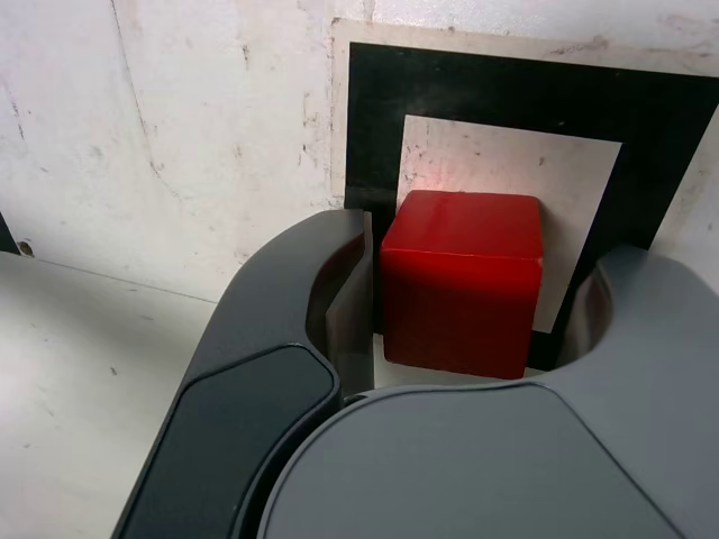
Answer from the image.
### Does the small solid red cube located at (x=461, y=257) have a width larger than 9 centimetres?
no

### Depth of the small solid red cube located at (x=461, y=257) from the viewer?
110 millimetres

